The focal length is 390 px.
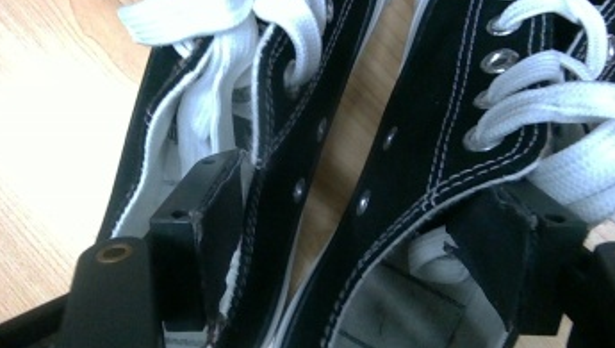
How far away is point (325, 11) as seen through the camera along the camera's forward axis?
0.105 metres

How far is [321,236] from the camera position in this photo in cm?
16.7

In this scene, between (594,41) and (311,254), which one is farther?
(311,254)

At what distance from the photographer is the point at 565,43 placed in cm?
11.6

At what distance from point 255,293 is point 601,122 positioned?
10.3cm

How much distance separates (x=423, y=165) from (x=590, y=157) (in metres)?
0.035

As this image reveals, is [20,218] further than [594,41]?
Yes

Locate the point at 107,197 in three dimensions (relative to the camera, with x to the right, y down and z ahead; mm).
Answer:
(-88, 10, 170)

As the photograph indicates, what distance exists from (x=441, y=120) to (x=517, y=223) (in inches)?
1.87

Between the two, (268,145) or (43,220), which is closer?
(268,145)

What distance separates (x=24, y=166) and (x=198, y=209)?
0.485ft

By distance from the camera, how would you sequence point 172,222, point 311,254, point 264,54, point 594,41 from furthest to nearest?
point 311,254 > point 594,41 > point 264,54 > point 172,222

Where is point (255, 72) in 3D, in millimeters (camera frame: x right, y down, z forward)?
(-13, -25, 94)

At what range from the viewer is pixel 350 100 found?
0.173 metres

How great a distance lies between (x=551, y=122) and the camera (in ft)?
0.263

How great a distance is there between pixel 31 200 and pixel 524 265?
7.52 inches

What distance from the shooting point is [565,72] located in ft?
0.351

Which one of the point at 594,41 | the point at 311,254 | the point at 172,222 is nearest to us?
the point at 172,222

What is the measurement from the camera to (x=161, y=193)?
0.102 metres

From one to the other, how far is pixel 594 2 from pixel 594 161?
6.6 cm

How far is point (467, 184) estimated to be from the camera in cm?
8.4

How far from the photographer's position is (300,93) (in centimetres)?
10.9

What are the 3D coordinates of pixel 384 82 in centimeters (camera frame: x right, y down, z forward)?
(3.5, -4.1, 17.3)
